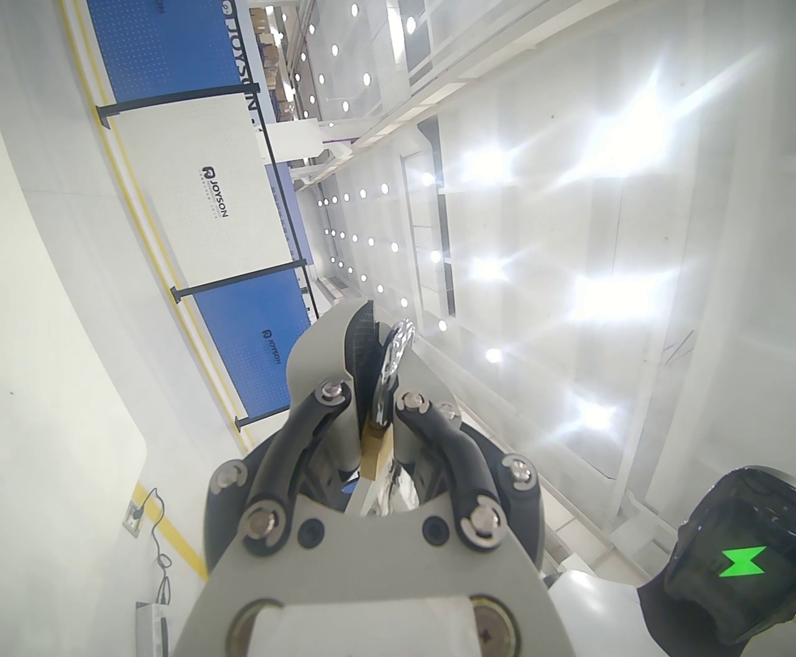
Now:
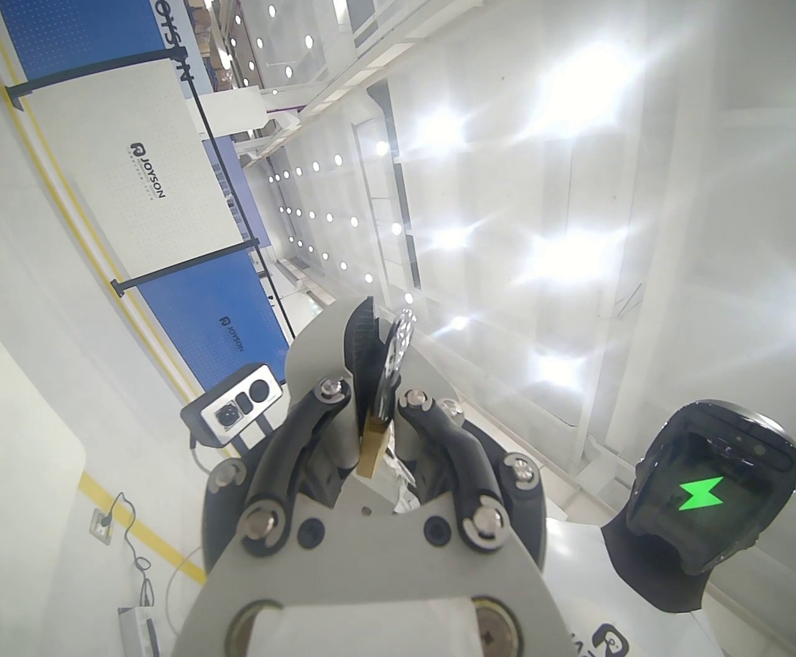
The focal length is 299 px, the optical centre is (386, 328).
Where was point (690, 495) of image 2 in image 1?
[732, 562]
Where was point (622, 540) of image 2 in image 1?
[659, 603]
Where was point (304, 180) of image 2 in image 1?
[350, 206]
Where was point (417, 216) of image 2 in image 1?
[457, 245]
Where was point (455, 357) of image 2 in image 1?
[486, 390]
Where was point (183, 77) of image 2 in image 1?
[250, 106]
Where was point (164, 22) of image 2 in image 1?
[238, 56]
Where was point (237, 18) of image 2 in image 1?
[303, 56]
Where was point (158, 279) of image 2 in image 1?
[212, 290]
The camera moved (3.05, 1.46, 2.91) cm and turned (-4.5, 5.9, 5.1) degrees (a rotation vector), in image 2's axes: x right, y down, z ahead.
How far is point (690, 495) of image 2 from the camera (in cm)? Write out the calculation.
Match in image 1: (732, 562)
Lens distortion: too large to triangulate
Estimated depth ≈ 34.5 cm
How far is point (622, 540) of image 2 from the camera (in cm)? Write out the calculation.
Match in image 1: (659, 603)
Lens distortion: too large to triangulate
Estimated depth ≈ 38.6 cm
